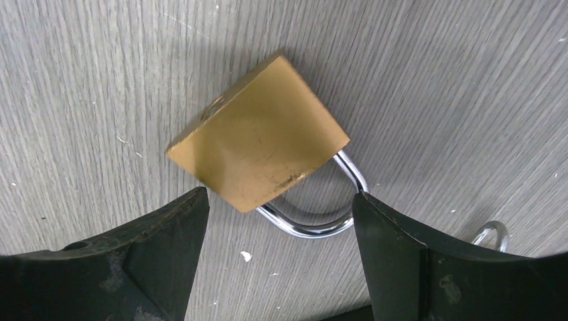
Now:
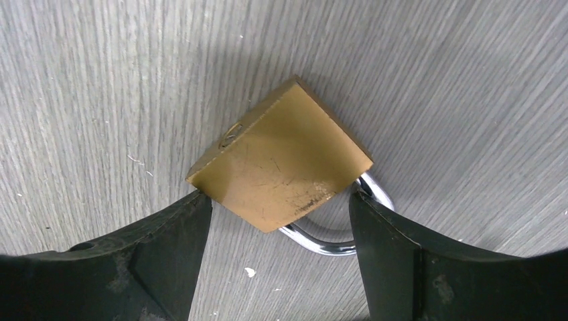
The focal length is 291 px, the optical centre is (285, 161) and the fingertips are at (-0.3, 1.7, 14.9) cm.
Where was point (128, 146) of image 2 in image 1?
[116, 127]
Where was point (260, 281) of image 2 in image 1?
[256, 265]
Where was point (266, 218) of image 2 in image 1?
[246, 195]
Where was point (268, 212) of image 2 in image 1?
[247, 189]
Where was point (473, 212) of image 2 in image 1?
[463, 180]
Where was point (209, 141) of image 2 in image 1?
[194, 116]
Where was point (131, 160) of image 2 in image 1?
[120, 141]
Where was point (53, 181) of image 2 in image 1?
[46, 168]
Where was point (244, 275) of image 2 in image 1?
[240, 259]
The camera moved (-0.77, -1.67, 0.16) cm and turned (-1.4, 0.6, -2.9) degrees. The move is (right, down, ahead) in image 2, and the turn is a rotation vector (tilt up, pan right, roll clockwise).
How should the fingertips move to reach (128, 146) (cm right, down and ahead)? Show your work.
In image 1: (116, 127)
Lens distortion: small
With the camera's turn undone = (116, 127) rotated by (1.4, -0.6, 2.9) degrees = (113, 111)
Shift in y = 111 − 146 = -35 px
Pixels from centre = 111 − 161 = -50 px
Depth = (focal length × move down − pixels from centre × move ahead) ÷ shift = (291 × (-1.67) − (-50) × 0.16) ÷ (-35) = (-485.97 − (-8)) ÷ (-35) = -477.97 ÷ (-35) = 13.7 cm
Right of the camera = (x − centre x) × depth ÷ focal length = (128 − 285) × 13.7 ÷ 291 = -7.4 cm
Down from the camera = (y − centre y) × depth ÷ focal length = (146 − 161) × 13.7 ÷ 291 = -0.7 cm
Offset = (right, down, depth) − fingertips = (-7.4, -0.7, 13.7) − (-0.3, 1.7, 14.9) = (-7.1, -2.4, -1.2) cm
Between the fingers? no
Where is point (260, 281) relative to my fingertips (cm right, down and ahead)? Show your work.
In image 1: (256, 265)
Lens distortion: small
With the camera's turn undone = (256, 265) rotated by (1.4, -0.6, 2.9) degrees = (248, 256)
Shift in y = 256 − 281 = -25 px
Pixels from centre = 256 − 161 = 95 px
Depth = (focal length × move down − pixels from centre × move ahead) ÷ shift = (291 × (-1.67) − 95 × 0.16) ÷ (-25) = (-485.97 − 15.2) ÷ (-25) = -501.17 ÷ (-25) = 20.0 cm
Right of the camera = (x − centre x) × depth ÷ focal length = (260 − 285) × 20.0 ÷ 291 = -1.7 cm
Down from the camera = (y − centre y) × depth ÷ focal length = (281 − 161) × 20.0 ÷ 291 = 8.2 cm
Offset = (right, down, depth) − fingertips = (-1.7, 8.2, 20.0) − (-0.3, 1.7, 14.9) = (-1.4, 6.5, 5.1) cm
Between the fingers? no
